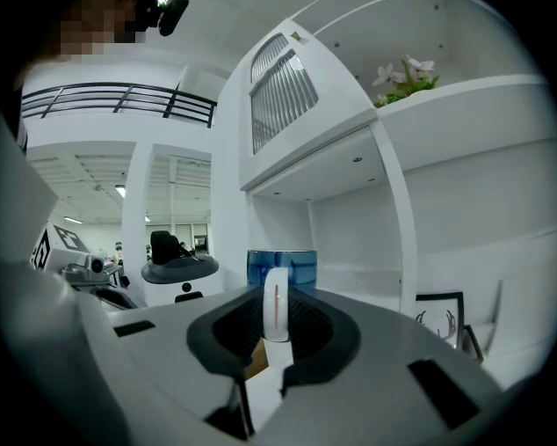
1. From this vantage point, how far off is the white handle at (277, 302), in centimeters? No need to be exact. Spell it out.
nine centimetres
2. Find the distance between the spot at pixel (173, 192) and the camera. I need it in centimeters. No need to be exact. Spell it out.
two hundred sixty-six centimetres
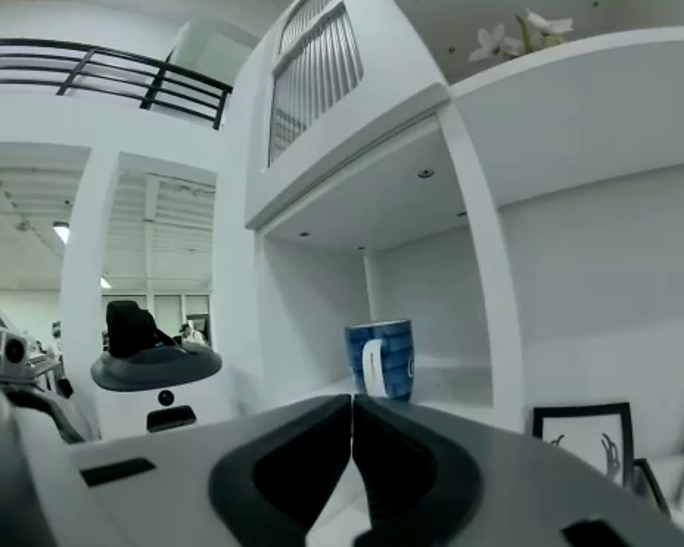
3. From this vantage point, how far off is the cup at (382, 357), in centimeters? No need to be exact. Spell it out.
twenty-one centimetres
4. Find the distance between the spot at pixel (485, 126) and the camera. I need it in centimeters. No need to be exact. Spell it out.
fourteen centimetres
